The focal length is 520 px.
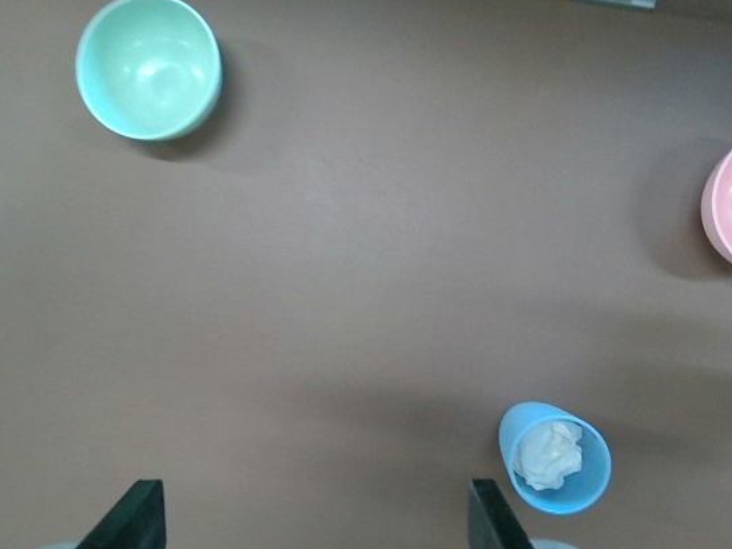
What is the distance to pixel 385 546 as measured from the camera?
508mm

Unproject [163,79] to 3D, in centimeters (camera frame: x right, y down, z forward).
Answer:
(-20.3, -19.5, 51.8)

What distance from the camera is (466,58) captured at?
512mm

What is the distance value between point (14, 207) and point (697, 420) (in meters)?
0.72

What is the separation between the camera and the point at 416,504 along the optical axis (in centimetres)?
50.7

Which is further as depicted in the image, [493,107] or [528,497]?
[493,107]

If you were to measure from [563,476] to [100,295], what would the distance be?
479mm

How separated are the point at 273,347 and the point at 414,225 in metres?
0.19

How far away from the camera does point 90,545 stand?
4.40 inches

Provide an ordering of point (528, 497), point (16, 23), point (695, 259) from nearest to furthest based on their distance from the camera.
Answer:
point (528, 497), point (695, 259), point (16, 23)

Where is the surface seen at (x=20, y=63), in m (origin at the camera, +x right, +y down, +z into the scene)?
(-0.365, -0.223, 0.540)

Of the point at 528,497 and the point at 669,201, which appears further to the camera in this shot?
the point at 669,201

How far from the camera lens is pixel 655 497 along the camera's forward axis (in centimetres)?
49.4

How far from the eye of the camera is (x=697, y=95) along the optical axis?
0.50m

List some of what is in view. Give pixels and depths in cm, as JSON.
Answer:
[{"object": "cup", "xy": [593, 469], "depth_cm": 43.1}]

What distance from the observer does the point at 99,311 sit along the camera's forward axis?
529 mm

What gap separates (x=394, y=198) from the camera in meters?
0.51

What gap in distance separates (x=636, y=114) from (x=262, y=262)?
38.7 centimetres
